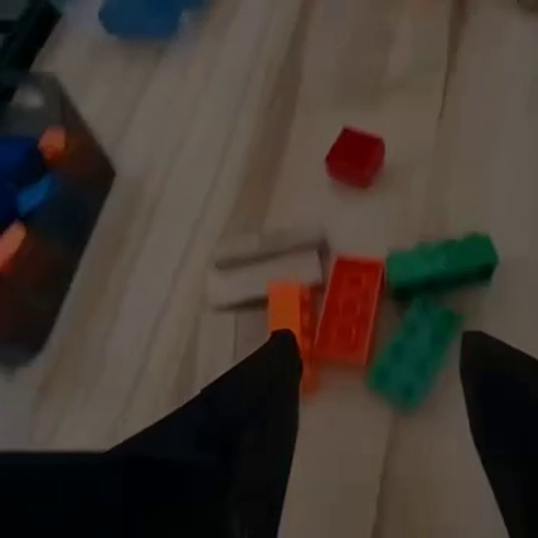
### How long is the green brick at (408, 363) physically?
around 0.063 m

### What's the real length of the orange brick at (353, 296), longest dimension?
I'd guess 0.065 m.

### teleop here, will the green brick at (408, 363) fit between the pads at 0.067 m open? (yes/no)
yes

